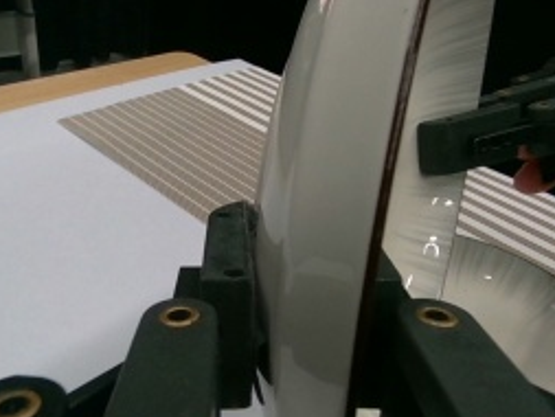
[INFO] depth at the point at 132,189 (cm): 36.1
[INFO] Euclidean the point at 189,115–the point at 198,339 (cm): 43.5
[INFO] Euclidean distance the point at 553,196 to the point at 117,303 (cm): 43.0
